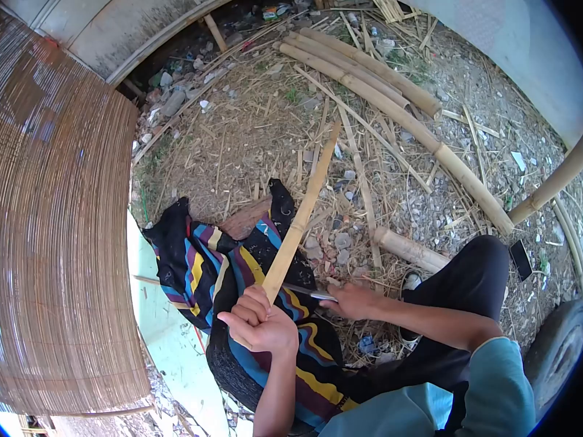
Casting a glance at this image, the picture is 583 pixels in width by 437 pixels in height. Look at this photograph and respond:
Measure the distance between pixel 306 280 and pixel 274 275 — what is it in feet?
1.559

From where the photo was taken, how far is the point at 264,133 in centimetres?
104.6

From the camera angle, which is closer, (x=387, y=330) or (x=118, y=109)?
(x=387, y=330)

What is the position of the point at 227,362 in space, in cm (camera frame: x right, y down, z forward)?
(-10.2, 24.8, 31.4)

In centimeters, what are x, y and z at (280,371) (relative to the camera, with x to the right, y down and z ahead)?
(-1.0, 22.5, 27.3)

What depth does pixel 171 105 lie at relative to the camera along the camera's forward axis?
4.219 feet

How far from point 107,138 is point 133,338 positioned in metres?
1.233

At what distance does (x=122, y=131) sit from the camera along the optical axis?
1130 mm

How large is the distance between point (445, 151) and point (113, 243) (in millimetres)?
1681

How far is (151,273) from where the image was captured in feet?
3.349

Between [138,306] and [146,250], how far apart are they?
13.81 inches

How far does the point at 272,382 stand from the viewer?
0.909ft

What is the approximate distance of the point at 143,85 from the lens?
5.485 ft

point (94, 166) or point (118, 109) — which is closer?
point (94, 166)

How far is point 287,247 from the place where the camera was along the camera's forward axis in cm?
38.3

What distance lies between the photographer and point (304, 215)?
44.1 centimetres

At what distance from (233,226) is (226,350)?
638 mm

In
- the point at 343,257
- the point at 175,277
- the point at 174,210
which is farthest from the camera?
the point at 174,210

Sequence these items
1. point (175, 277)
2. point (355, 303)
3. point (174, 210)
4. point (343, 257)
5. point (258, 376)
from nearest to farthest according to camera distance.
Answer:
point (258, 376), point (355, 303), point (343, 257), point (175, 277), point (174, 210)

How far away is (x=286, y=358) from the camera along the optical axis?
0.268 metres

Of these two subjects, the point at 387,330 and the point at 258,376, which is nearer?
the point at 258,376

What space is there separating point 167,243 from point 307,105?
972 mm

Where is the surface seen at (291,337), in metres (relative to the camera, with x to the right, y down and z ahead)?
(0.004, 0.162, 0.272)
